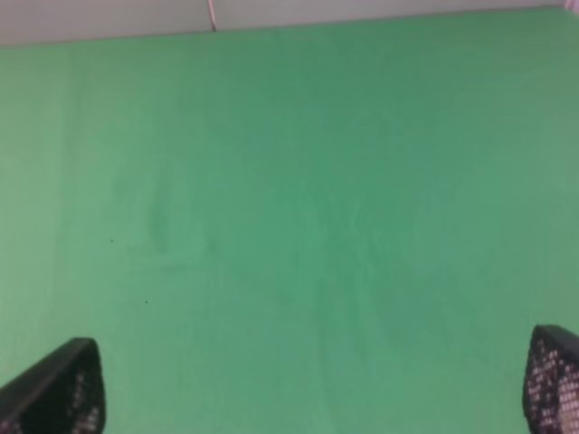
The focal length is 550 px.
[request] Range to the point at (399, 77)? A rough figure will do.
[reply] roughly 23 inches
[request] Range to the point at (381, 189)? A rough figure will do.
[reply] roughly 19 inches
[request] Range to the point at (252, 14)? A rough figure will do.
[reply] roughly 25 inches
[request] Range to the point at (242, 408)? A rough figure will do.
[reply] roughly 14 inches
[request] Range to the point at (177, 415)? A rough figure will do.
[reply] roughly 14 inches
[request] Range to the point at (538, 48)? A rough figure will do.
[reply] roughly 24 inches
